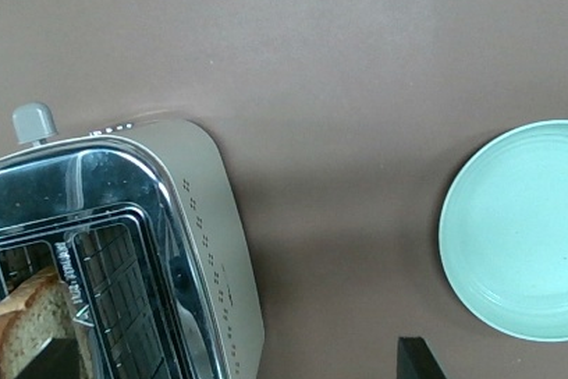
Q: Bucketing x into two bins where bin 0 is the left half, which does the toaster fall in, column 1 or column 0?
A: column 0
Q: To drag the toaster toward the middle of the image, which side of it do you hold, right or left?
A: right
